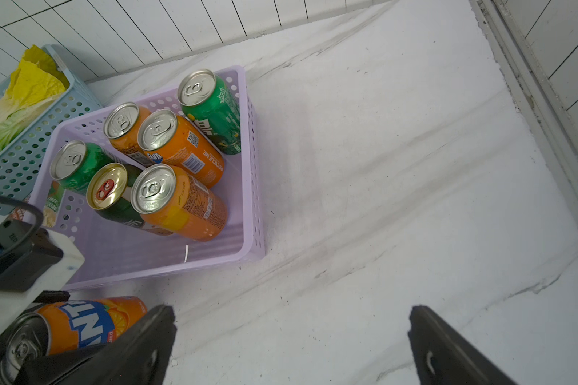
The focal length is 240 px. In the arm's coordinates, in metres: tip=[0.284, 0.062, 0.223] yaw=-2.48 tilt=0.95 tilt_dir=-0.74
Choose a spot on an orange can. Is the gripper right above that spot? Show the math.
Orange can: pixel (173, 142)
Going straight down, the gripper lands at: (335, 314)
Offset right in the image ≈ -0.167 m
Offset up in the image ≈ 0.166 m
Image right, in the arm's axes = (cos(yaw), sin(yaw)) = (cos(-2.48), sin(-2.48)) = (-0.789, -0.614)
Image up, in the arm's axes = (-sin(yaw), cos(yaw)) = (0.614, -0.789)
Move = offset right · image right + offset up · image up = -0.167 · (-0.789, -0.614) + 0.166 · (0.614, -0.789) = (0.234, -0.028) m
Target = tip + move = (0.284, 0.062) + (0.234, -0.028) = (0.518, 0.034) m
Distance to move = √(0.234² + (-0.028)²) = 0.236 m
Lined up (within 0.02 m)? 0.236 ≥ 0.02, so no
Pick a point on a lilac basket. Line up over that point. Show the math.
Lilac basket: pixel (124, 253)
Going straight down, the gripper lands at: (335, 314)
Offset right in the image ≈ -0.316 m
Offset up in the image ≈ 0.074 m
Image right, in the arm's axes = (cos(yaw), sin(yaw)) = (cos(-2.48), sin(-2.48)) = (-0.789, -0.614)
Image up, in the arm's axes = (-sin(yaw), cos(yaw)) = (0.614, -0.789)
Move = offset right · image right + offset up · image up = -0.316 · (-0.789, -0.614) + 0.074 · (0.614, -0.789) = (0.295, 0.136) m
Target = tip + move = (0.284, 0.062) + (0.295, 0.136) = (0.579, 0.198) m
Distance to move = √(0.295² + 0.136²) = 0.325 m
Lined up before moving (within 0.02 m)? 0.325 ≥ 0.02, so no
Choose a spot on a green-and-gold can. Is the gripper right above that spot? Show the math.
Green-and-gold can: pixel (210, 104)
Going straight down, the gripper lands at: (335, 314)
Offset right in the image ≈ -0.128 m
Offset up in the image ≈ 0.213 m
Image right, in the arm's axes = (cos(yaw), sin(yaw)) = (cos(-2.48), sin(-2.48)) = (-0.789, -0.614)
Image up, in the arm's axes = (-sin(yaw), cos(yaw)) = (0.614, -0.789)
Move = offset right · image right + offset up · image up = -0.128 · (-0.789, -0.614) + 0.213 · (0.614, -0.789) = (0.232, -0.089) m
Target = tip + move = (0.284, 0.062) + (0.232, -0.089) = (0.516, -0.027) m
Distance to move = √(0.232² + (-0.089)²) = 0.248 m
Lined up (within 0.02 m)? 0.248 ≥ 0.02, so no
